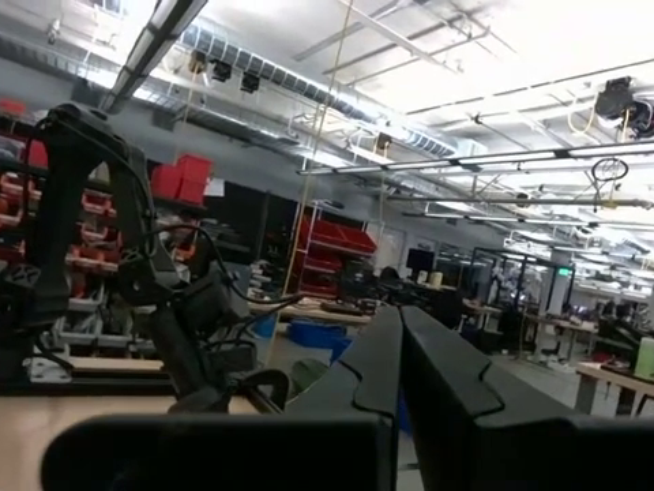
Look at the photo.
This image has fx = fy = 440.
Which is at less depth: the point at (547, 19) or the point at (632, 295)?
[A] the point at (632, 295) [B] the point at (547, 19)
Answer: B
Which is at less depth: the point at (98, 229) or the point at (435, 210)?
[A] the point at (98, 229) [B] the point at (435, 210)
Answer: A
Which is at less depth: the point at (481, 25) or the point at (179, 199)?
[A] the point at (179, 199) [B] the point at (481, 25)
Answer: A
